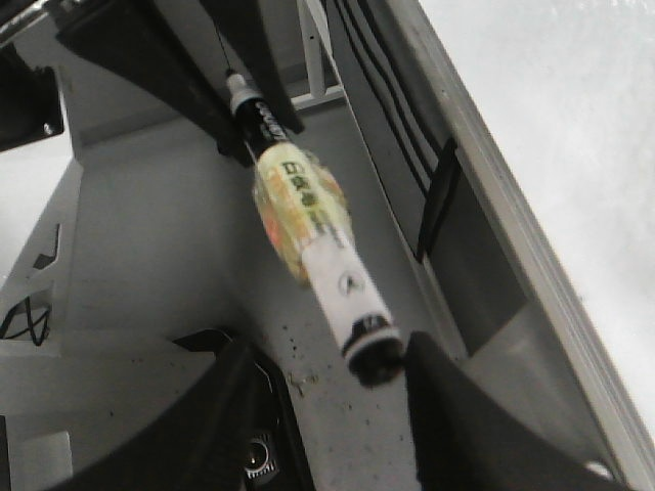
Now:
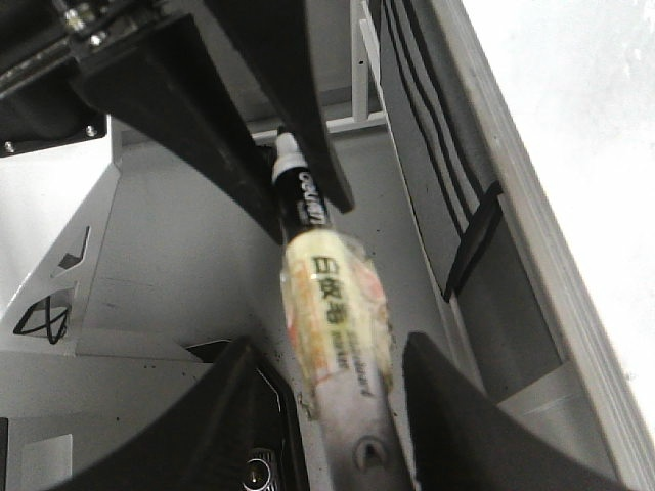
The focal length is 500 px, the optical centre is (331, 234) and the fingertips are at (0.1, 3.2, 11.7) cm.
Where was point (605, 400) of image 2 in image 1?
[563, 322]
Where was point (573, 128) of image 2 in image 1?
[512, 73]
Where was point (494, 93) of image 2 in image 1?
[437, 48]
